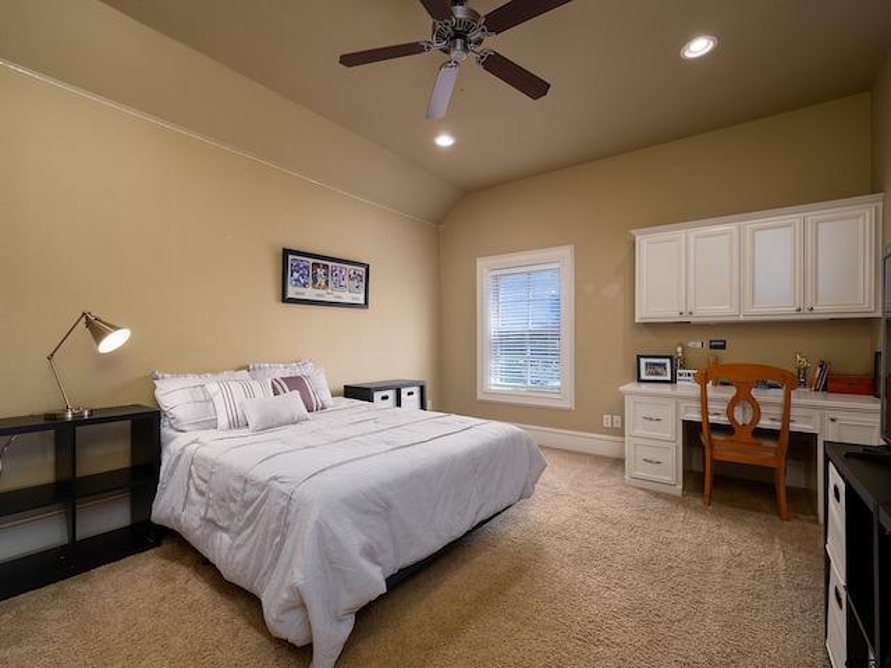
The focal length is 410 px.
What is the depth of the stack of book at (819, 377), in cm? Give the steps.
Opposite edges: (823, 360), (817, 391)
Real size: about 23.4 cm
Apparent size = sqrt((823 - 817)^2 + (391 - 360)^2) = 32 px
Depth = focal length * real size / apparent size = 410 * 23.4 / 32 = 299.8 cm
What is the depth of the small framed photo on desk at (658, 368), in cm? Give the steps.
Opposite edges: (636, 368), (675, 368)
Real size: about 35.5 cm
Apparent size = 675 - 636 = 39 px
Depth = focal length * real size / apparent size = 410 * 35.5 / 39 = 373.2 cm
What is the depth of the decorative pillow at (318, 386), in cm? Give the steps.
Opposite edges: (313, 368), (331, 407)
Real size: about 35.6 cm
Apparent size = sqrt((331 - 313)^2 + (407 - 368)^2) = 43 px
Depth = focal length * real size / apparent size = 410 * 35.6 / 43 = 339.4 cm
